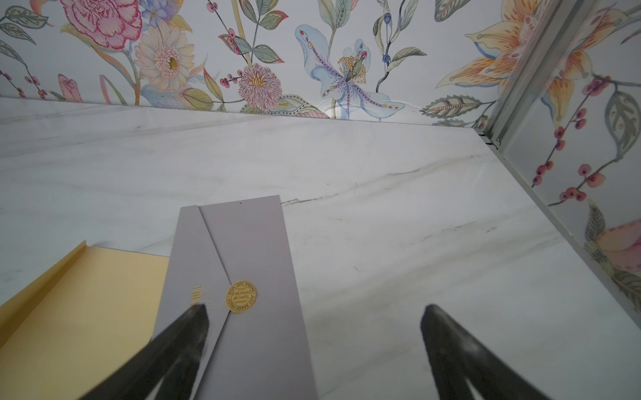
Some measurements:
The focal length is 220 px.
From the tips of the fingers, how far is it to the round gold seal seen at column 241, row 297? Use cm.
about 11 cm
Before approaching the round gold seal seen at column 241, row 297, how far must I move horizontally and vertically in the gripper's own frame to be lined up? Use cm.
left 6 cm, down 7 cm
